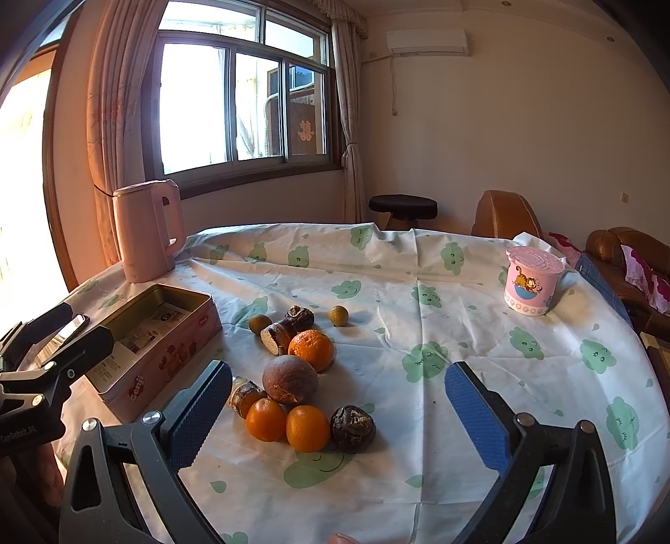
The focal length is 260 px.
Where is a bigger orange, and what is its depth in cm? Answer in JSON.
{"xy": [312, 350], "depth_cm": 24.3}
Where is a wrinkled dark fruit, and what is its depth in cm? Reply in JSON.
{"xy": [352, 427], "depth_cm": 17.4}
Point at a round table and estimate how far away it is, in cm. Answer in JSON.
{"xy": [418, 493], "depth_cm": 13.4}
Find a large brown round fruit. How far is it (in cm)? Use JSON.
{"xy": [289, 379], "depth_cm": 19.6}
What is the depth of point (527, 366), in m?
0.232
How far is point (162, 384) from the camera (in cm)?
22.1
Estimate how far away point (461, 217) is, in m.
2.208
